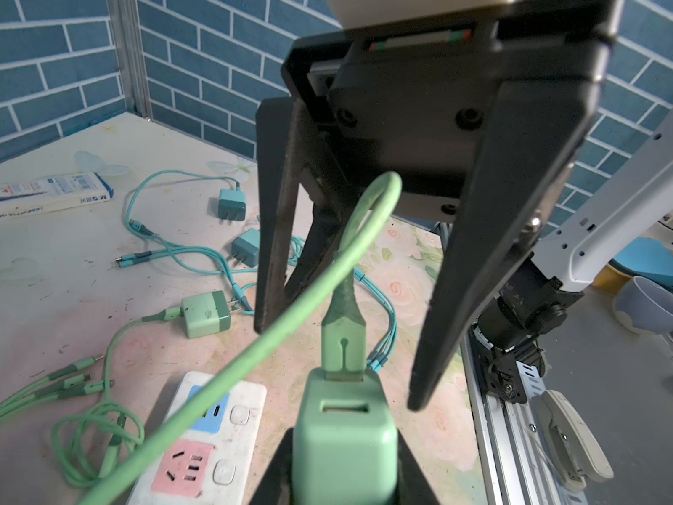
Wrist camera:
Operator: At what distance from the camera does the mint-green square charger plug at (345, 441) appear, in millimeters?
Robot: About 63 mm.
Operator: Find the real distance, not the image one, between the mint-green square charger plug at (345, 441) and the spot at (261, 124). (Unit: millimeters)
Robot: About 100 mm.
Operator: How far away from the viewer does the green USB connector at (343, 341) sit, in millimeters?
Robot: About 89 mm.
